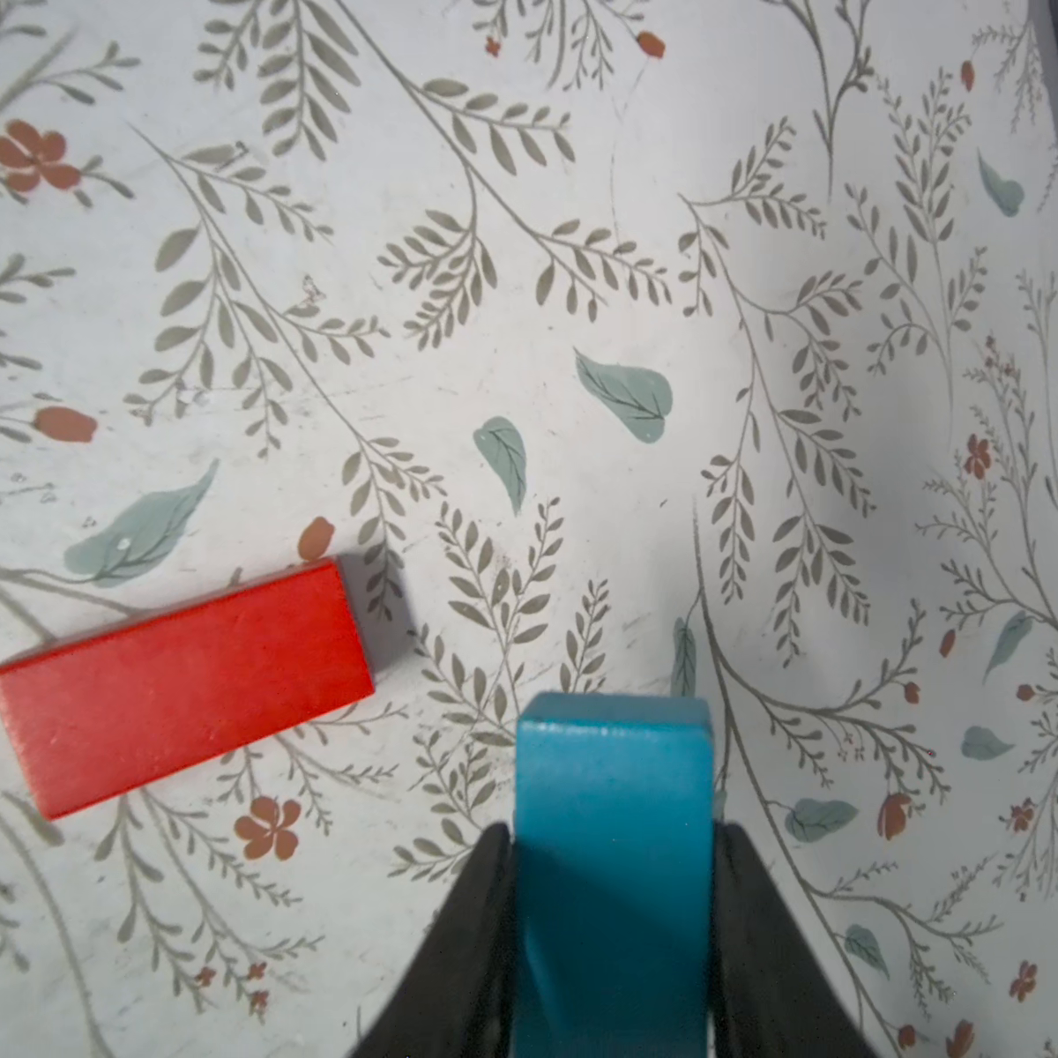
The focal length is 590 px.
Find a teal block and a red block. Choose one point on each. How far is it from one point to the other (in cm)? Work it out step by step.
Teal block: pixel (611, 759), depth: about 8.1 cm
Red block: pixel (182, 681), depth: about 11.9 cm
Offset across the image: about 8.6 cm
Depth offset = 11.9 - 8.1 = 3.8 cm
Straight-line distance = sqrt(offset across the image^2 + depth offset^2) = sqrt(8.6^2 + 3.8^2) = 9.4 cm
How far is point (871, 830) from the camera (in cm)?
21.4
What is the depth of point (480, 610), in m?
0.155
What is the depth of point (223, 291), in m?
0.129
